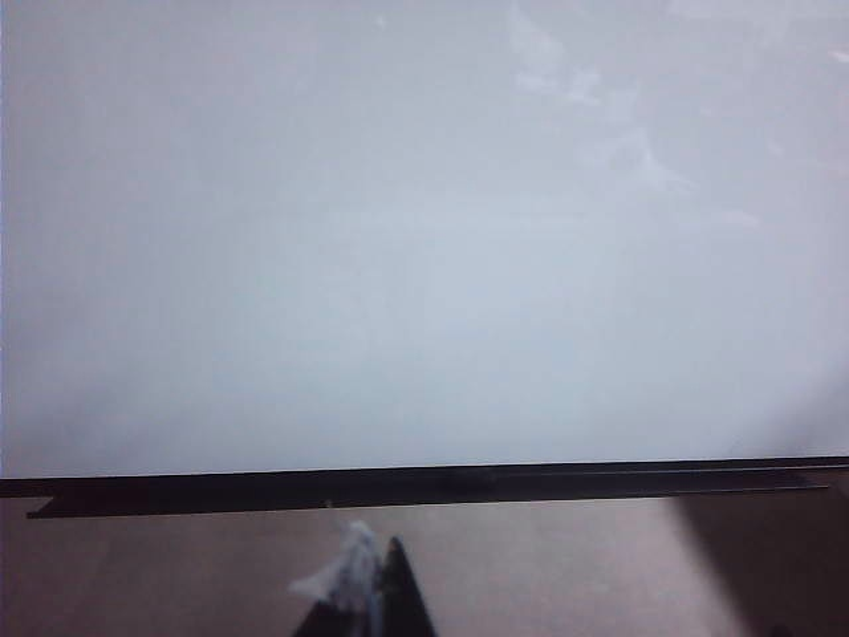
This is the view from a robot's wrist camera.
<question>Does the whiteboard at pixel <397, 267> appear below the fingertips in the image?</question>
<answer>no</answer>
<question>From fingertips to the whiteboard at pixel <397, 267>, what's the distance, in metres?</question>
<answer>roughly 0.326 m</answer>
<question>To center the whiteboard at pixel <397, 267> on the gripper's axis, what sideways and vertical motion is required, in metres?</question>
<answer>left by 0.020 m, down by 0.089 m</answer>
